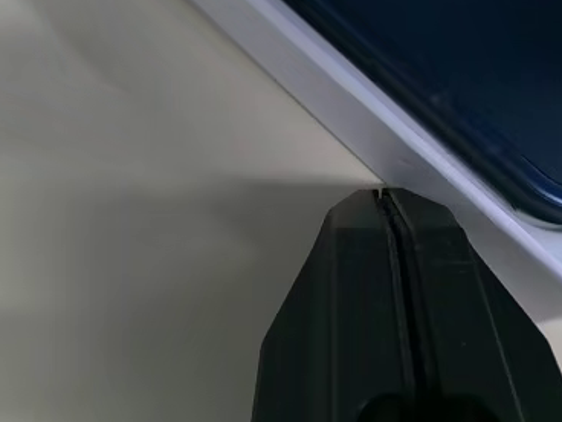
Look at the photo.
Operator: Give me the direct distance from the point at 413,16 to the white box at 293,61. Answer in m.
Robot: The distance is about 0.02 meters.
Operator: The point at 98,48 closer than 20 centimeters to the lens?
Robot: Yes.
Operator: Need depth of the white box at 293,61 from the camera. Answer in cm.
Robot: 10 centimeters from the camera.
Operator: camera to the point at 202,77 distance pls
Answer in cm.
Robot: It's 11 centimeters away.
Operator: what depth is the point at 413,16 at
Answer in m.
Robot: Estimated at 0.09 meters.
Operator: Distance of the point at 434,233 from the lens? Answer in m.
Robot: Roughly 0.08 meters from the viewpoint.
